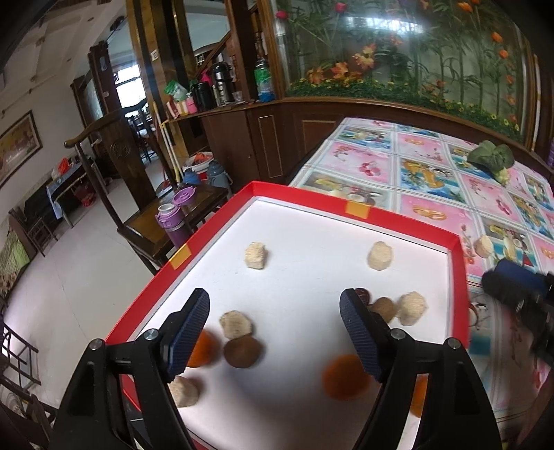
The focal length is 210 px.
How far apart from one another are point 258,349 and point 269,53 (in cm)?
151.7

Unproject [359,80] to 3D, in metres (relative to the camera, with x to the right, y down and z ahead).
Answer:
(0.515, -0.931, 0.972)

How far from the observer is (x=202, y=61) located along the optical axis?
1.432 m

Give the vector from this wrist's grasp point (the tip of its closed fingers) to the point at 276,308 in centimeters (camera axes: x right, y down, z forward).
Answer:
(0.1, 2.7, 4.0)

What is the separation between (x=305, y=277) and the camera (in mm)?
190

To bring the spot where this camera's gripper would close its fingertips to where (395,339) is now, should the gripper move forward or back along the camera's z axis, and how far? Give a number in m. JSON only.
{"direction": "back", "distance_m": 0.064}

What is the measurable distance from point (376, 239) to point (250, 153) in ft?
4.595

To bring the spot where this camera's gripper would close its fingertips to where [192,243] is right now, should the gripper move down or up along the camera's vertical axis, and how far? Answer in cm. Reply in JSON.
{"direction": "up", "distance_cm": 2.6}

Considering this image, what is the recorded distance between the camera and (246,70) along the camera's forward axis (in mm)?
1143

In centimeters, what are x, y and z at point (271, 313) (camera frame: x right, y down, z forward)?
(-0.3, 6.5, 16.7)

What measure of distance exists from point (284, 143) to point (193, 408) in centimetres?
154.8

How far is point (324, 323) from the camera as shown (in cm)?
15.6

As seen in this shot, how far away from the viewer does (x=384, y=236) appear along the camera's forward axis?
21.4 centimetres

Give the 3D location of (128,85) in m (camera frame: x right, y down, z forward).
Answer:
(-2.925, -2.981, 2.721)

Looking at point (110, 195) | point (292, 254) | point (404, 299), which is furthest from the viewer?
point (110, 195)

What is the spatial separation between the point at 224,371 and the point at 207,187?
0.905m

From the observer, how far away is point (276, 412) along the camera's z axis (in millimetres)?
108

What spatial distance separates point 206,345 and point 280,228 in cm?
14.7

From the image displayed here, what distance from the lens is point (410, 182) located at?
11.74 inches

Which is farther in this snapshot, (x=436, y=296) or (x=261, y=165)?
(x=261, y=165)

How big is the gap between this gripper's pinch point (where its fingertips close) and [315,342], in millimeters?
58

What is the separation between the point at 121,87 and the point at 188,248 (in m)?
4.827

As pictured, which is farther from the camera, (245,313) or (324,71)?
(324,71)

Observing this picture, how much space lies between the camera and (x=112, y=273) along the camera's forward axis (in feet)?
4.199

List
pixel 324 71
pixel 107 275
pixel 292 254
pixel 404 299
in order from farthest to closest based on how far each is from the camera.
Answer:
1. pixel 107 275
2. pixel 324 71
3. pixel 292 254
4. pixel 404 299

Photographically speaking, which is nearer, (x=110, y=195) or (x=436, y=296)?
(x=436, y=296)

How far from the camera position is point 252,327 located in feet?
0.522
